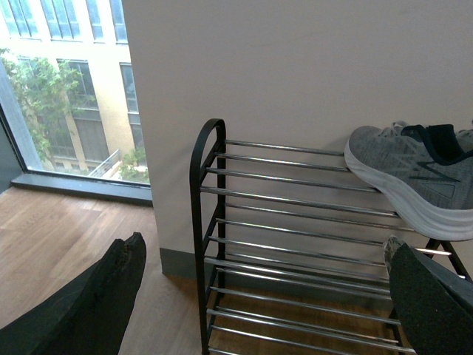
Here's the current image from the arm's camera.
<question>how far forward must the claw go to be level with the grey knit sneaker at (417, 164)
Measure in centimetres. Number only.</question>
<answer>25.4</answer>
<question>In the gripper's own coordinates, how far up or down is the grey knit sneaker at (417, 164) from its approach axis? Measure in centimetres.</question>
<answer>down 9.7</answer>
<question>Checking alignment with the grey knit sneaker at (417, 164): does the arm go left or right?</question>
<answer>right</answer>
